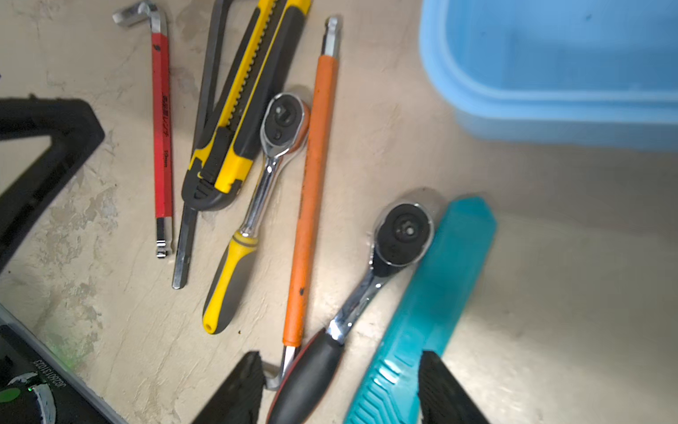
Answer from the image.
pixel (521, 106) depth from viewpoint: 3.0in.
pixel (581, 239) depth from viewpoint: 5.2in.
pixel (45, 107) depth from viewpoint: 3.7in.
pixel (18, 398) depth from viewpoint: 10.0in.
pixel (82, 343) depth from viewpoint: 10.4in.
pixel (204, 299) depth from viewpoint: 8.4in.
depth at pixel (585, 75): 5.1in.
